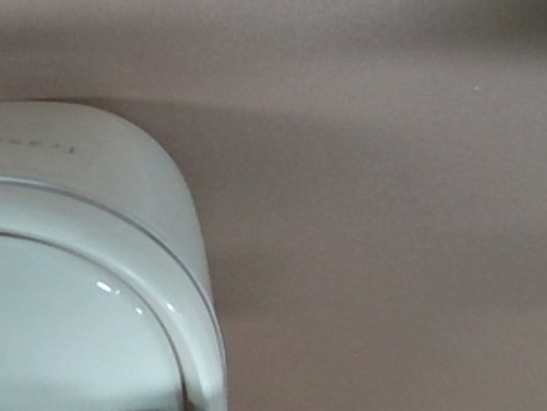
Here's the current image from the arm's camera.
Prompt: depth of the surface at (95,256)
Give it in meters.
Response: That's 0.137 m.

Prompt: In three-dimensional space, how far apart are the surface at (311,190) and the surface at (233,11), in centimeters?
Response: Looks like 7.8 cm.

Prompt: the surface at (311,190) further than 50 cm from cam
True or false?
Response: False

